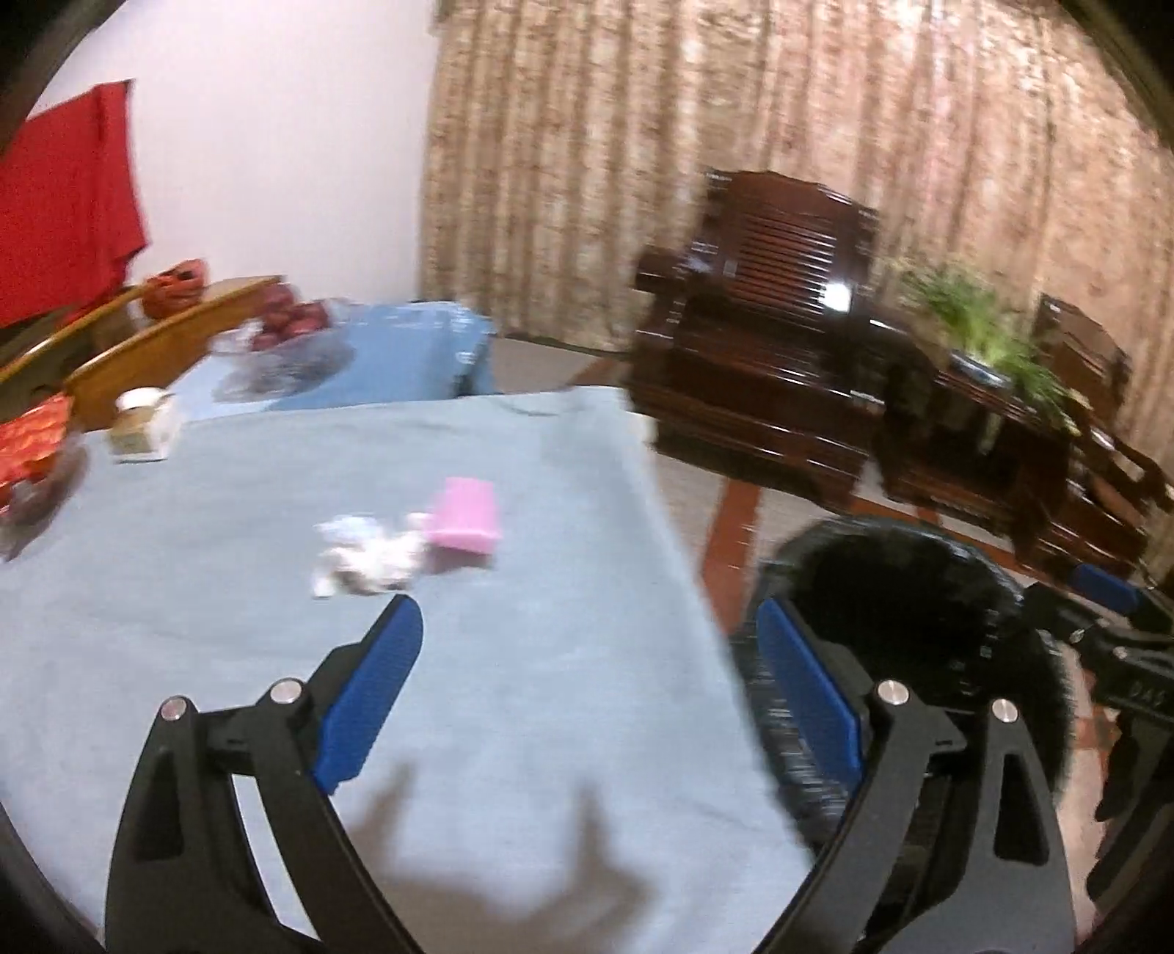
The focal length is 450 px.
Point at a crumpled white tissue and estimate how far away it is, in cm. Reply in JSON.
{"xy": [367, 562], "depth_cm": 26.8}
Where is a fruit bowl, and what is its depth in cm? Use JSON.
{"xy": [287, 331], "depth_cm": 54.7}
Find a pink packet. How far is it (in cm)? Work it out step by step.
Position in the image: (467, 514)
Edges: (431, 509), (498, 522)
Size in pixels = sqrt((498 - 431)^2 + (522 - 509)^2) = 68 px
Real size: about 5.0 cm
Depth = focal length * real size / size in pixels = 450 * 5.0 / 68 = 33.1 cm
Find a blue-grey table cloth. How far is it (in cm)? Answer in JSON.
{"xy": [221, 478], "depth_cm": 37.6}
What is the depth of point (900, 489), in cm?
134.0
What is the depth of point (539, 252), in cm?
208.4
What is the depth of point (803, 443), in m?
1.22
